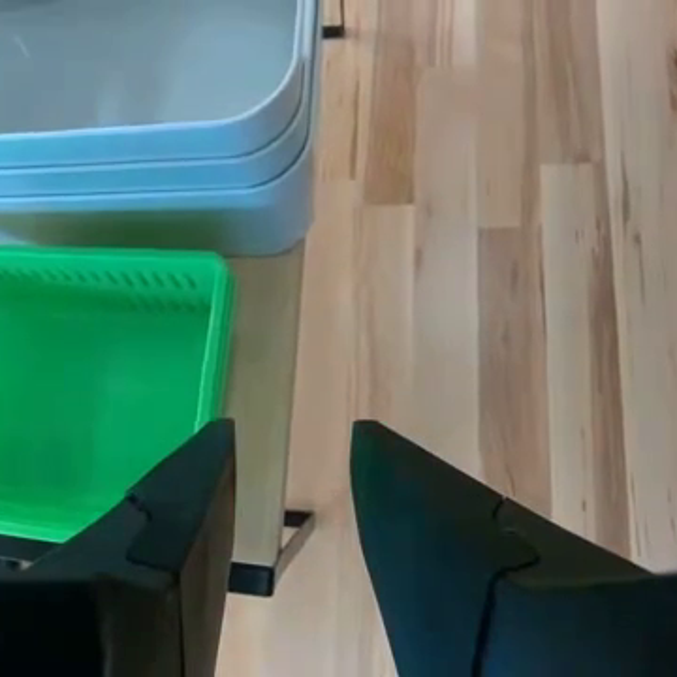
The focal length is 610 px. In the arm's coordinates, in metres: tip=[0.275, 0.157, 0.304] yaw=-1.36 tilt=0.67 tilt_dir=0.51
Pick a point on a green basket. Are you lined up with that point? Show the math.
Green basket: pixel (29, 386)
Spot straight below the gripper: (373, 502)
Gap right in the image ≈ -0.162 m
Gap up in the image ≈ 0.053 m
Image right, in the arm's axes = (cos(yaw), sin(yaw)) = (cos(-1.36), sin(-1.36)) = (0.209, -0.978)
Image up, in the arm's axes = (-sin(yaw), cos(yaw)) = (0.978, 0.209)
Move = gap right × image right + gap up × image up = -0.162 × (0.209, -0.978) + 0.053 × (0.978, 0.209) = (0.018, 0.170) m
Goal = tip + move = (0.275, 0.157) + (0.018, 0.170) = (0.293, 0.327) m
Distance to move = √(0.018² + 0.170²) = 0.171 m
Lined up (within 0.02 m)? 0.171 ≥ 0.02, so no
